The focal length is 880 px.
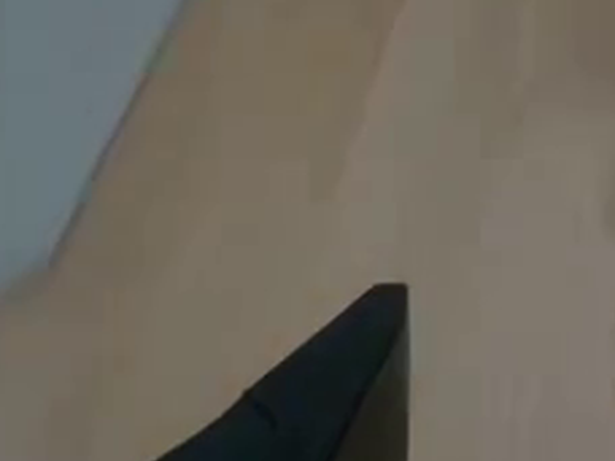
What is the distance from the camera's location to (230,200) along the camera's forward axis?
295mm

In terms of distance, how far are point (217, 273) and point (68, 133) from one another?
0.063m

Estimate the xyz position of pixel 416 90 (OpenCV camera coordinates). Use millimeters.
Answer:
(39, -49, 303)

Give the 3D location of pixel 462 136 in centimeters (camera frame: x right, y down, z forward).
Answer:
(5.3, -3.2, 29.2)

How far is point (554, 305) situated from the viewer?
0.859 feet

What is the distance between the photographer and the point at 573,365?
9.97 inches

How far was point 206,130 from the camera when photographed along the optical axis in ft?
1.009

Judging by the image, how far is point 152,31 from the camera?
316 millimetres

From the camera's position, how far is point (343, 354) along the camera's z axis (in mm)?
86

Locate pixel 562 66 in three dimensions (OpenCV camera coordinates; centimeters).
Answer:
(9.0, -5.8, 29.8)

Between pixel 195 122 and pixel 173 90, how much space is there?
0.054 ft

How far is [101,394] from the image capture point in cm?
27.3

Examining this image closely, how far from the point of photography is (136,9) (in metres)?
0.300

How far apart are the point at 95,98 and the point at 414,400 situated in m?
0.140

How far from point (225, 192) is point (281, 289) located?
0.040m

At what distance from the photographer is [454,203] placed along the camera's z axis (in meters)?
0.282

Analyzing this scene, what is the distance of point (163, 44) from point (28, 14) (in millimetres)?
86

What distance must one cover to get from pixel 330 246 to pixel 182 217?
5.0cm
